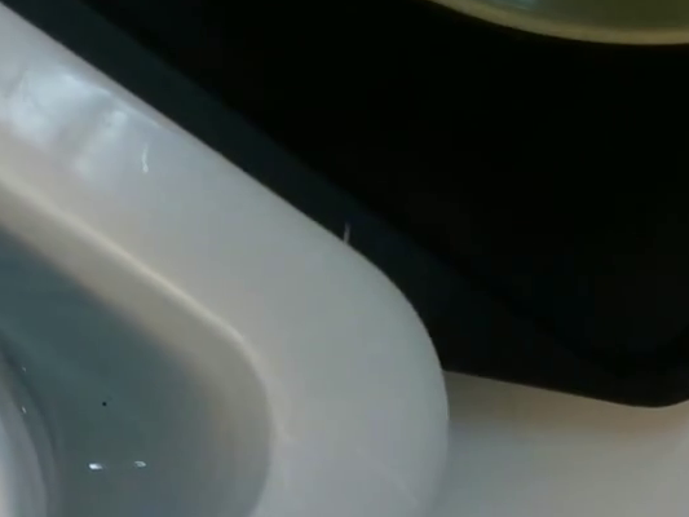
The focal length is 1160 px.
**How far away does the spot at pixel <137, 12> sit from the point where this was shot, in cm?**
Approx. 29.7 centimeters

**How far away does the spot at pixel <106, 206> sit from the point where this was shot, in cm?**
Approx. 14.2 centimeters

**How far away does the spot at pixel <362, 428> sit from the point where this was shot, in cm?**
Approx. 14.4 centimeters

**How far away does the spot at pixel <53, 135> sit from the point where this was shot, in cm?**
Approx. 14.5 centimeters

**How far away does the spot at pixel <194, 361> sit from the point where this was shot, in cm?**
Approx. 16.3 centimeters

